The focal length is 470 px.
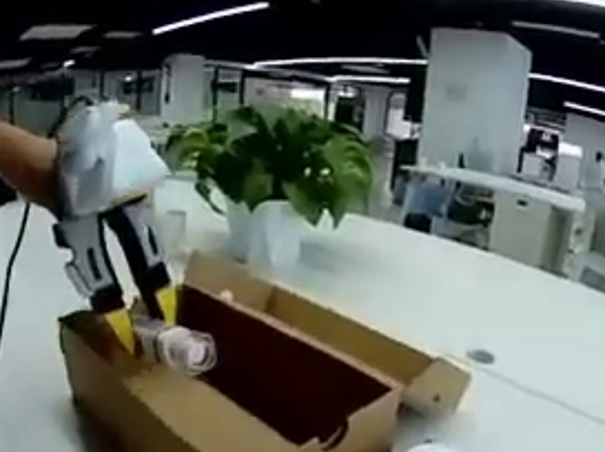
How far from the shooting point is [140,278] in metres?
0.38

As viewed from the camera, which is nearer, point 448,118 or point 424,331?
point 424,331

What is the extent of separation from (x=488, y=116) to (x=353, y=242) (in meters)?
4.70

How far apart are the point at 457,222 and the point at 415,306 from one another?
3891 mm

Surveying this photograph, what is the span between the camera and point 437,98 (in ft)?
17.57

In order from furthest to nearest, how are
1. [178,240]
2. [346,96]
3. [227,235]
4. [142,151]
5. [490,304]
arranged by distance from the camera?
[346,96], [227,235], [178,240], [490,304], [142,151]

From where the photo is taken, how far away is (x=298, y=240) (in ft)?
2.96

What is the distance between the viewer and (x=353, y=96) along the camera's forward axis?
5.82m

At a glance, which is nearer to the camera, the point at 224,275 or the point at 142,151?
the point at 142,151

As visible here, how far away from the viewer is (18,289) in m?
0.71

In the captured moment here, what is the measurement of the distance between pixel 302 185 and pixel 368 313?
24.5 centimetres

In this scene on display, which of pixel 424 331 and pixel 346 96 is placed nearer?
pixel 424 331

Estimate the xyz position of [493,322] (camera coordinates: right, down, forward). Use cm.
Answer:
(30.4, 14.3, 69.3)

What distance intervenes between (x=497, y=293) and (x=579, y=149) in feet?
18.97

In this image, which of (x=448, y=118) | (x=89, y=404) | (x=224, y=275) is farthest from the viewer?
(x=448, y=118)

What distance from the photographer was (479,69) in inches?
200.56

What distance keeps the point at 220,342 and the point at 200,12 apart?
5818 millimetres

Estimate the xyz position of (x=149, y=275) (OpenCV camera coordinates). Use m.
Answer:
(-0.127, 0.038, 0.376)

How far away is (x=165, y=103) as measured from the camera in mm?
5943

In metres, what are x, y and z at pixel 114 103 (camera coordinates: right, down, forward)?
(-0.130, -0.093, 0.306)

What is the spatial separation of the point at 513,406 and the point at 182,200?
4.080ft

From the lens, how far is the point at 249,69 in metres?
5.93

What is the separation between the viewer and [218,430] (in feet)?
1.27
